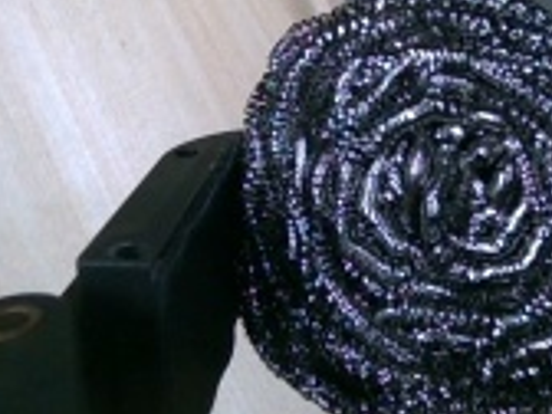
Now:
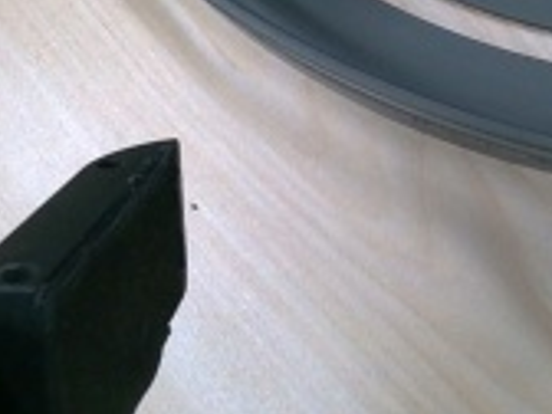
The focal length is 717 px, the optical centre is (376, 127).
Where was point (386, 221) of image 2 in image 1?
hidden
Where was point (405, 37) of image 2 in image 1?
out of view
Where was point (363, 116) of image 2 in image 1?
hidden
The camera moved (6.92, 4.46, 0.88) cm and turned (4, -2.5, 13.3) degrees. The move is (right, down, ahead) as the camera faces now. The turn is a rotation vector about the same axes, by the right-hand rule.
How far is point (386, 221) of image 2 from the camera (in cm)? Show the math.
Match in image 1: hidden, so can't triangulate
Estimated depth ≈ 18.1 cm
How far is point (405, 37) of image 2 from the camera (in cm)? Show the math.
Match in image 1: out of view, so can't triangulate
Estimated depth ≈ 18.6 cm
